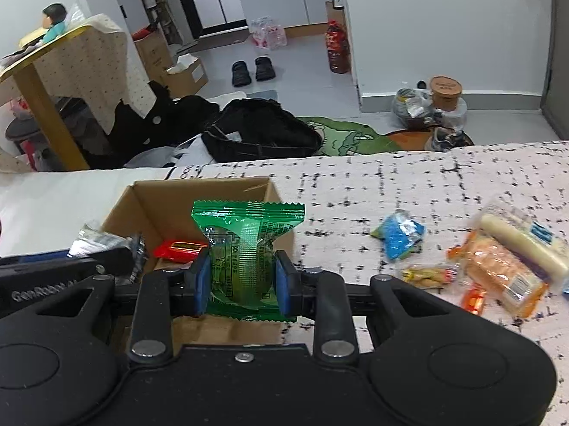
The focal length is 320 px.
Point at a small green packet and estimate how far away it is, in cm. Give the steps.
Position in the image: (241, 232)
Edge pixels: (245, 319), (248, 201)
Size in pixels = √((248 - 245)² + (319 - 201)²) = 118 px
Actual size ≈ 5.1 cm
Depth = focal length · actual size / size in pixels = 320 · 5.1 / 118 = 13.8 cm
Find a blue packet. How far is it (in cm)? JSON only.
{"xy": [399, 232], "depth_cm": 27.9}
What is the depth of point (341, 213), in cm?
35.2
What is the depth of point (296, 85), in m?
1.658
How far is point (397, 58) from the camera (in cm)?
116.2
